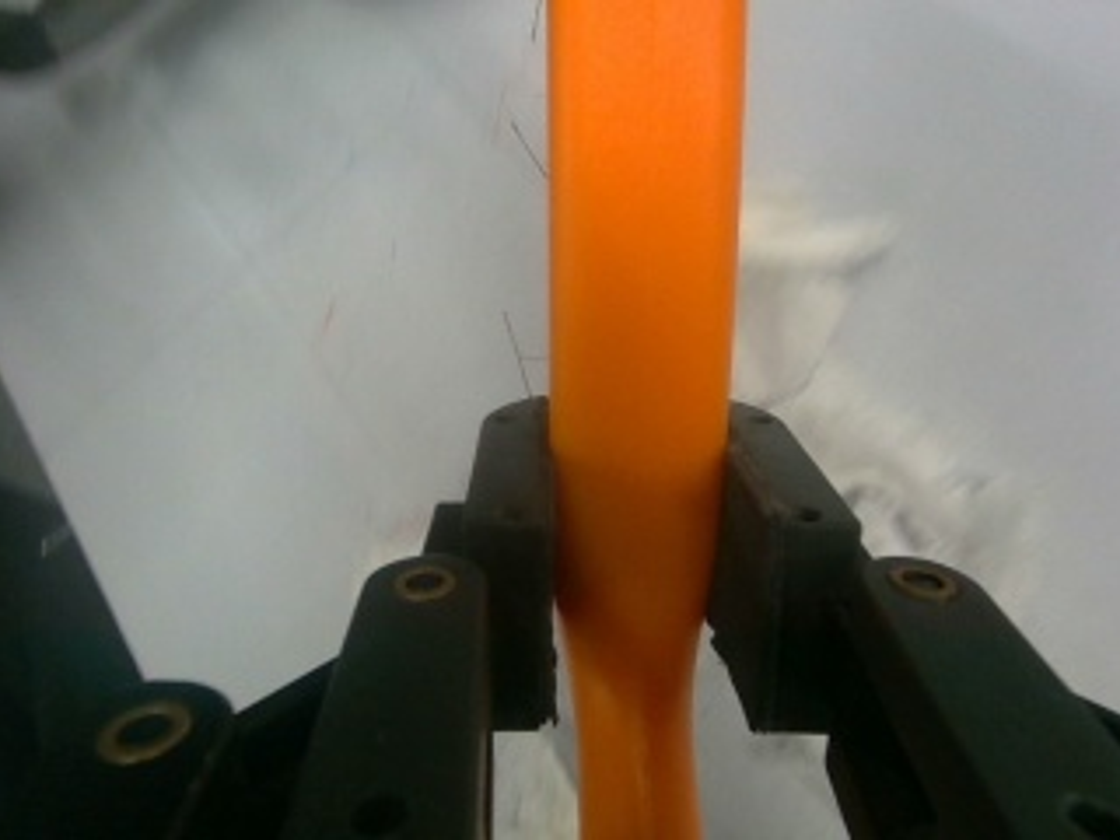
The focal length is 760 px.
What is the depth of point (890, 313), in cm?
19.6
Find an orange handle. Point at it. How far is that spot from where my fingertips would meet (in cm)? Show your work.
Where the fingertips would meet: at (618, 478), depth ≈ 11.2 cm
Orange handle: at (645, 54), depth ≈ 8.0 cm
Ahead = object depth - fingertip depth = 8.0 - 11.2 = -3.2 cm
Right of the fingertips ≈ 0.0 cm
Down from the fingertips ≈ -4.7 cm
Straight-line distance = √(ahead² + right² + down²) = √((-3.2)² + 0.0² + (-4.7)²) = 5.7 cm
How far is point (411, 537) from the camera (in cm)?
22.5
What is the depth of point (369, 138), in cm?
25.7
